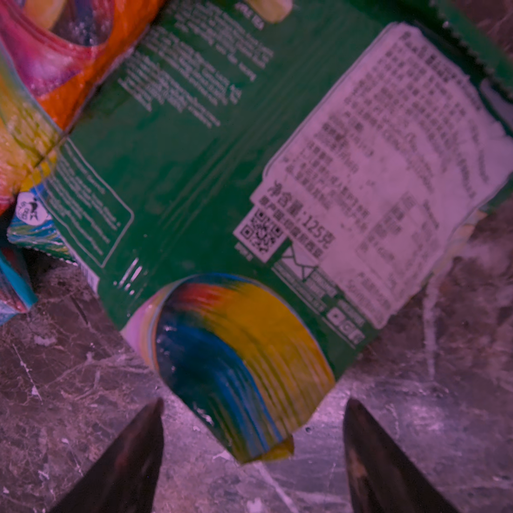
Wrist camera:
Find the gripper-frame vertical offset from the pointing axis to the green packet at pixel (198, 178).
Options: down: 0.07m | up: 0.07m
up: 0.07m
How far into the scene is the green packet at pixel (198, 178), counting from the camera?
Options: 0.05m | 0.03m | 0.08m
0.08m
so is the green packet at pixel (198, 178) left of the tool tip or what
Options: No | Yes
Yes
